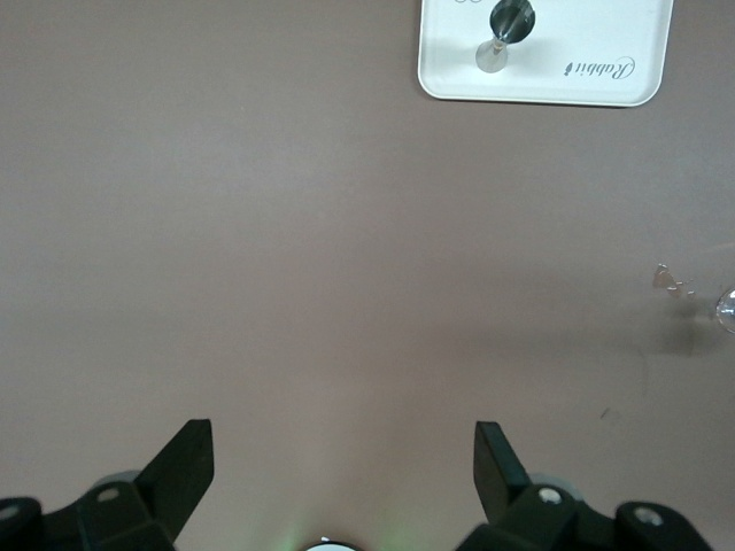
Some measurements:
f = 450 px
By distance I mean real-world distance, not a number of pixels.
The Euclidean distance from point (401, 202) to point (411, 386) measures 27 cm.
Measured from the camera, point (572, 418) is 65 cm away.
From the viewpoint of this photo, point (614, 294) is 62 cm away.
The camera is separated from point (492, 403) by 65 cm.
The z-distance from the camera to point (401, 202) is 61 cm.
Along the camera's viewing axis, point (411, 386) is 65 cm out.
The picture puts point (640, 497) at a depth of 66 cm.
